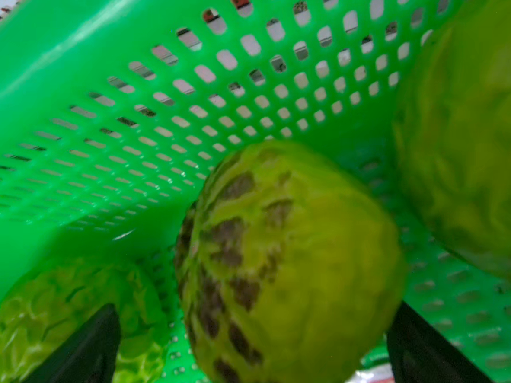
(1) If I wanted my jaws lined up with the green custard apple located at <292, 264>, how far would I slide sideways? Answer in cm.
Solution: For the fingers to line up with the green custard apple located at <292, 264>, the hand should shift 0.9 cm to the right.
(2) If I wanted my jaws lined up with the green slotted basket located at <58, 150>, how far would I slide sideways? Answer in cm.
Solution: For the fingers to line up with the green slotted basket located at <58, 150>, the hand should shift 6.2 cm to the left.
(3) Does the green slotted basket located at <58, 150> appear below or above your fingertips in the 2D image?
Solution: The green slotted basket located at <58, 150> appears above the fingertips in the 2D image.
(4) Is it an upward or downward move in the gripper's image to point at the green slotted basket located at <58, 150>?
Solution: In the wrist camera image, pointing straight at the green slotted basket located at <58, 150> requires the gripper to move up.
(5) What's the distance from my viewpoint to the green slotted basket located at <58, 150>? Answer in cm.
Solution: In camera coordinates, the green slotted basket located at <58, 150> has a depth of 9.4 cm.
